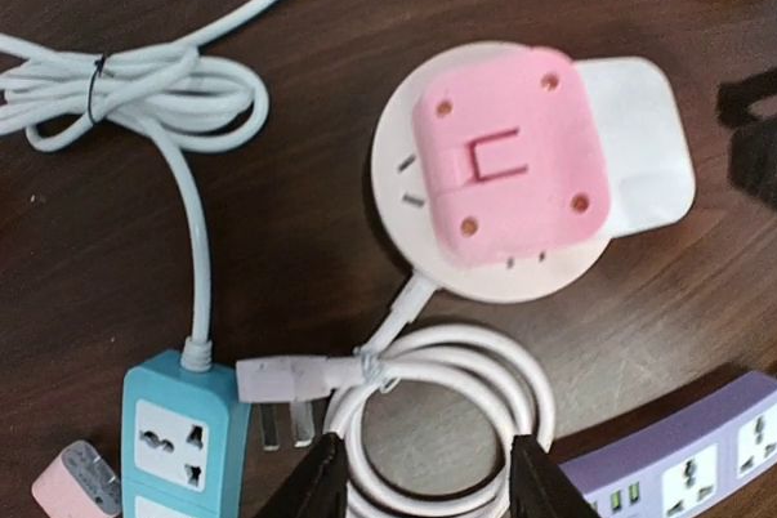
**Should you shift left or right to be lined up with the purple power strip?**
Right.

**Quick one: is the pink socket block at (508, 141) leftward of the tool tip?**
No.

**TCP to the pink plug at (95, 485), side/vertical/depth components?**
Left by 16.4 centimetres; down by 8.9 centimetres; forward by 1.8 centimetres.

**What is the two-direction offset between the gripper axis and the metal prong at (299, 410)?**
Left by 4.8 centimetres; down by 3.6 centimetres.

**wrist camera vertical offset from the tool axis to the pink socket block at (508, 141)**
Up by 5.8 centimetres.

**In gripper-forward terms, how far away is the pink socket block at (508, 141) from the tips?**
About 7.0 centimetres.

